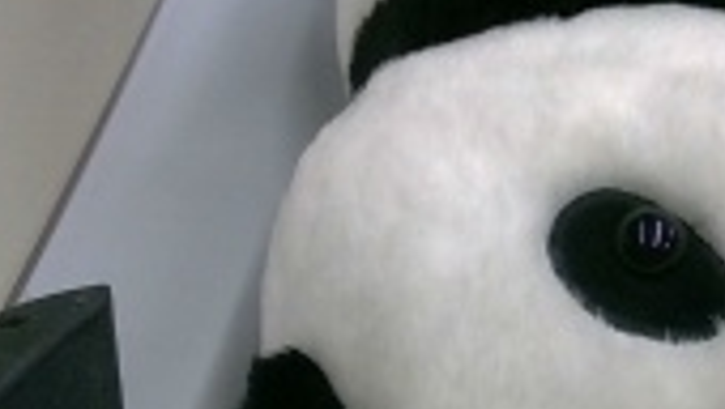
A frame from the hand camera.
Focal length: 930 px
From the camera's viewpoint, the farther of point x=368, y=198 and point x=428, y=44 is point x=428, y=44.
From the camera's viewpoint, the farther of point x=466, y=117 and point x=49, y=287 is point x=49, y=287.
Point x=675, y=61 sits 14 centimeters from the camera.
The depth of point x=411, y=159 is 14 centimeters.
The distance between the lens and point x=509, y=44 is 15 centimeters.
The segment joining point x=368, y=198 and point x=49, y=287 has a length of 13 centimeters.
